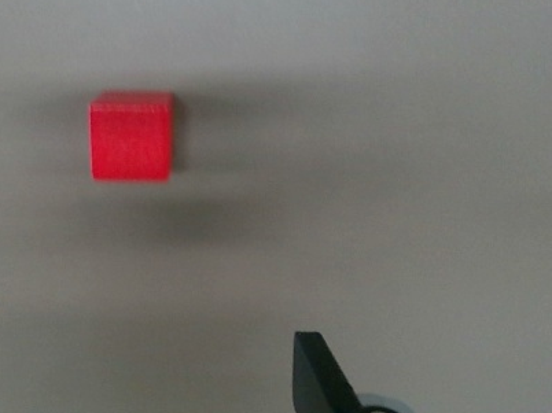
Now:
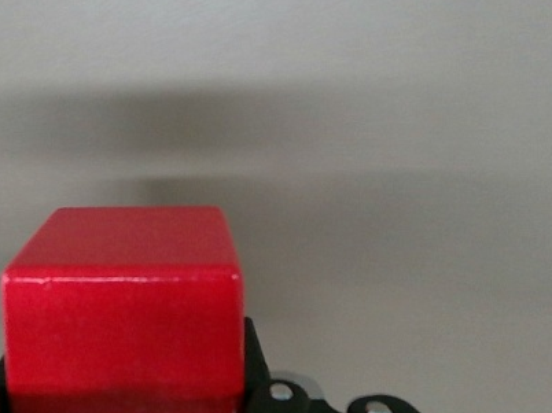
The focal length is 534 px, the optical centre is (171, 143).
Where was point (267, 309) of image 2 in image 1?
[252, 176]
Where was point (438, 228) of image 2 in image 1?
[368, 120]
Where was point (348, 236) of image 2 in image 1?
[306, 126]
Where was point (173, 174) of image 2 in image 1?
[189, 83]
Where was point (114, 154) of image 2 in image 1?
[150, 69]
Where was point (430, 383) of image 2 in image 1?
[364, 230]
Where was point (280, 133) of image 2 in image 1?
[260, 55]
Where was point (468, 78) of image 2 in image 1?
[387, 17]
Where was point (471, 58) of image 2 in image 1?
[389, 3]
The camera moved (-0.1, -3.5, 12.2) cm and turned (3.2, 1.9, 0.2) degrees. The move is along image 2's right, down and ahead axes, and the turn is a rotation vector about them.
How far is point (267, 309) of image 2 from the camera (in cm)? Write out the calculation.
In image 1: (252, 176)
Lens distortion: small
Corrected for the turn = (252, 176) rotated by (-3.2, -1.9, -0.2) degrees = (234, 206)
Parallax in y = 206 - 309 = -103 px
Pixels from centre = 206 - 143 = 63 px
Depth = (focal length · move down - pixels from centre · move ahead) / parallax = (534 · (-3.5) - 63 · 12.2) / (-103) = (-1869 - 768.6) / (-103) = -2637.6 / (-103) = 25.6 cm
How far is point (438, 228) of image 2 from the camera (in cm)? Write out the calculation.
In image 1: (368, 120)
Lens distortion: small
Corrected for the turn = (368, 120) rotated by (-3.2, -1.9, -0.2) degrees = (348, 149)
Parallax in x = 348 - 438 = -90 px
Pixels from centre = 348 - 171 = 177 px
Depth = (focal length · move right - pixels from centre · move ahead) / parallax = (534 · (-0.1) - 177 · 12.2) / (-90) = (-53.4 - 2159.4) / (-90) = -2212.8 / (-90) = 24.6 cm
